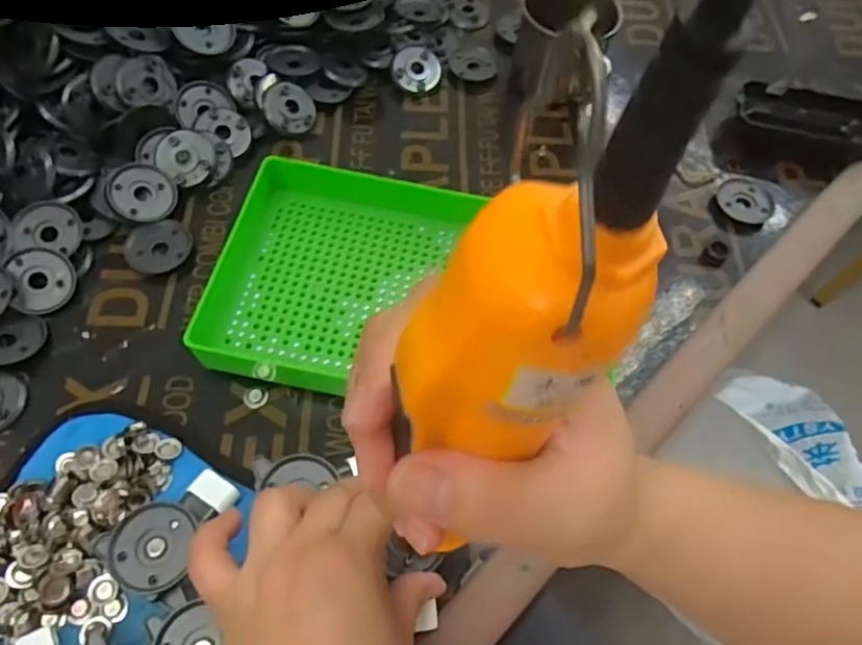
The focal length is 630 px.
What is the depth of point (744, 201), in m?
0.46
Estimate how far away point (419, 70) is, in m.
0.50
